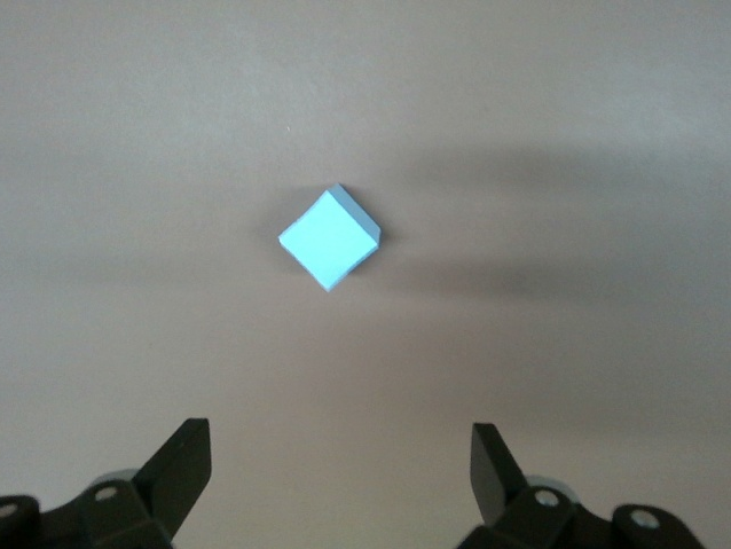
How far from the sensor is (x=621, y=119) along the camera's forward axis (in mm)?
375

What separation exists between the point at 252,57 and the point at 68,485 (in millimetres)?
535

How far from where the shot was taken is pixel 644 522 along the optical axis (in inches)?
3.67

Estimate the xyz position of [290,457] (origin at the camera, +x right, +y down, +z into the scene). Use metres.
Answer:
(-0.085, 0.207, 0.497)

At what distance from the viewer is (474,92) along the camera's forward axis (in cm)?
37.7

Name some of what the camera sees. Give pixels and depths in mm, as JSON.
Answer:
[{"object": "blue block", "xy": [329, 237], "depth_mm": 360}]

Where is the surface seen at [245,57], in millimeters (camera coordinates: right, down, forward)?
(-103, -187, 383)

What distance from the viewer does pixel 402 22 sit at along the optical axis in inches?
14.44

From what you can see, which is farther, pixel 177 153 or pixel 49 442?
pixel 49 442

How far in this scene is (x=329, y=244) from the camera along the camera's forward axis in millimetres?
361

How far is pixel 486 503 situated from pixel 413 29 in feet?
1.182

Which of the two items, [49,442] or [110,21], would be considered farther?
[49,442]

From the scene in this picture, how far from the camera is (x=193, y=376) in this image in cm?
47.7

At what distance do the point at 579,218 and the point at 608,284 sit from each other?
7.2cm

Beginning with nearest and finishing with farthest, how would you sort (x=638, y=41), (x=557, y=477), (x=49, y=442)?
(x=638, y=41) → (x=557, y=477) → (x=49, y=442)

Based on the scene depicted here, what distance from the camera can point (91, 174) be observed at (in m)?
0.422

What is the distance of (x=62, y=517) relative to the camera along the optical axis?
0.335 feet

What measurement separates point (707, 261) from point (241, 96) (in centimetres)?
44.8
